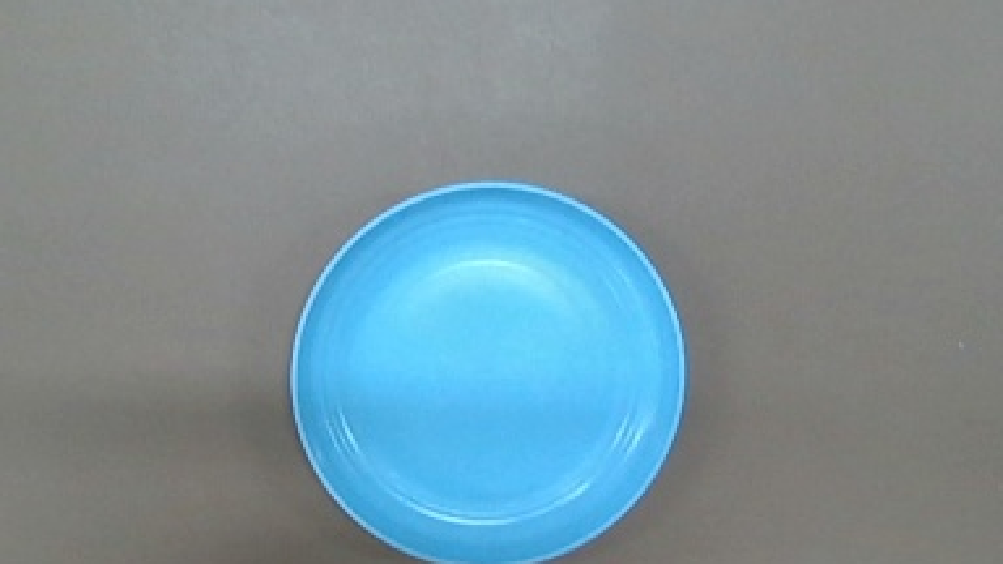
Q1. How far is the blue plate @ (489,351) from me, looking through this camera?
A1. approx. 20.6 in

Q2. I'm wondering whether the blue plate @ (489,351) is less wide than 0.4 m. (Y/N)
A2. Y

